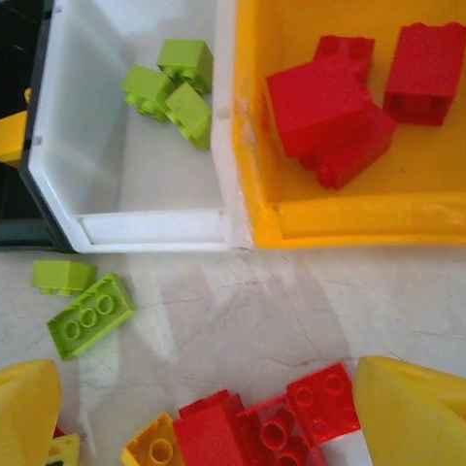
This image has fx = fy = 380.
How far off is the red lego at (318, 102) from whoever took this picture (millimeters)? A rough figure will do. Format: JSON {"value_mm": 173}
am I lined up on the lime green brick at (185, 58) to within 40 millimetres
Format: JSON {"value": false}
how far is the lime green brick at (185, 58) in front of gripper along the direction its pointing
[millimeters] A rough figure will do. Format: JSON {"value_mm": 205}
